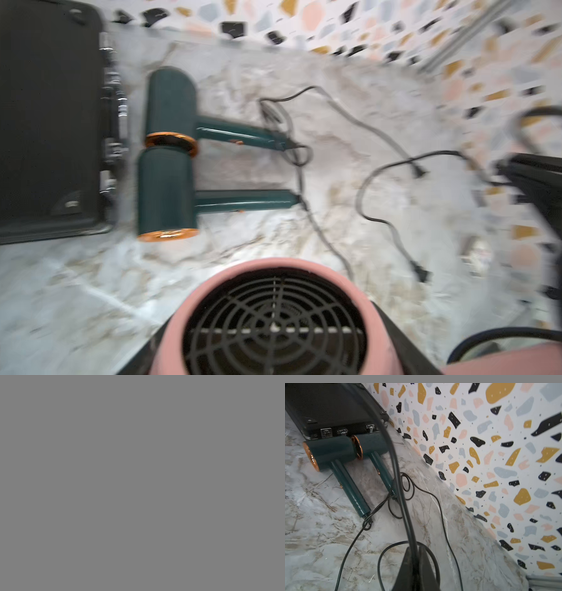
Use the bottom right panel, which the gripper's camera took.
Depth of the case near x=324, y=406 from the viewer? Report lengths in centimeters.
34.4 centimeters
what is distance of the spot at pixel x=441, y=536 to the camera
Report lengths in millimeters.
412 millimeters
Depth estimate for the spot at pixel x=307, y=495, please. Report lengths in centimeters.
27.7 centimeters
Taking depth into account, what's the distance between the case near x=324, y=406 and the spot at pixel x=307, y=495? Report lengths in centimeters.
26.5 centimeters
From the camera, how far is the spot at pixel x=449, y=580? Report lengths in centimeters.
35.6 centimeters
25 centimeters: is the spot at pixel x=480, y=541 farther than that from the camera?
yep
